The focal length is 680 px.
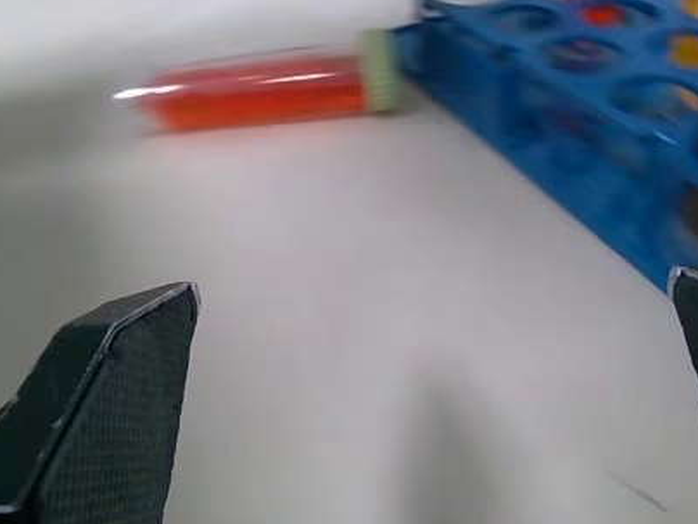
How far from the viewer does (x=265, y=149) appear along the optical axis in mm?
284

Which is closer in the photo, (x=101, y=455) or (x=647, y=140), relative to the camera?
(x=101, y=455)

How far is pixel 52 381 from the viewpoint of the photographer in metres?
0.066

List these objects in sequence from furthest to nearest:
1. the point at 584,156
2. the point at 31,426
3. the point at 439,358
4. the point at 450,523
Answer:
the point at 584,156 → the point at 439,358 → the point at 450,523 → the point at 31,426

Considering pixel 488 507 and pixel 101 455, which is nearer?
pixel 101 455

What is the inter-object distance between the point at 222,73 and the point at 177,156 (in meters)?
0.041

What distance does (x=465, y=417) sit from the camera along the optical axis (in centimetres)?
17.2

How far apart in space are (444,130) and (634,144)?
8.5 centimetres

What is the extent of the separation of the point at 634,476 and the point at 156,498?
0.374 ft

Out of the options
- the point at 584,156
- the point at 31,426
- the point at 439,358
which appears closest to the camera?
the point at 31,426

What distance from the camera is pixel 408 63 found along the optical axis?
0.312 meters

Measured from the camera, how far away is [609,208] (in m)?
0.222

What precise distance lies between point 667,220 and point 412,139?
0.109 m

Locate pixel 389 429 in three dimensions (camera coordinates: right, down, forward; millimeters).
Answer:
(10, 42, 172)

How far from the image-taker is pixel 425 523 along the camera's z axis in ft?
0.499

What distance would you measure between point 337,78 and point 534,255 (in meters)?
0.123

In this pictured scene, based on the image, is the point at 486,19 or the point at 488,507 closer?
the point at 488,507

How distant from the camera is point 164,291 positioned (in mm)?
93

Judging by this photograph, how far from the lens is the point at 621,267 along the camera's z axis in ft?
0.685

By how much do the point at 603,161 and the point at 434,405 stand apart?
11.4 cm

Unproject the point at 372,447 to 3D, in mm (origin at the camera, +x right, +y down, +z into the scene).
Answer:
(6, 46, 169)

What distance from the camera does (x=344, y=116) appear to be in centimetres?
29.6

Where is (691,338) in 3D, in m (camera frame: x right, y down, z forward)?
(0.048, 0.011, 0.093)
